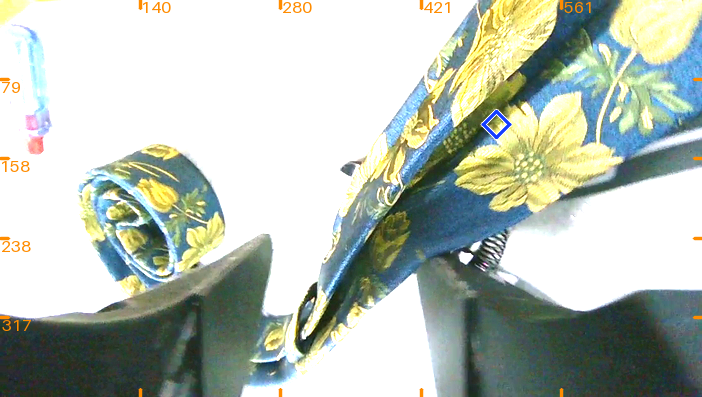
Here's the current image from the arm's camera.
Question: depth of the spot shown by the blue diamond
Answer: Close to 10.2 cm.

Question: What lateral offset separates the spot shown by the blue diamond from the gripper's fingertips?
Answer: 4.5 cm to the right, roughly.

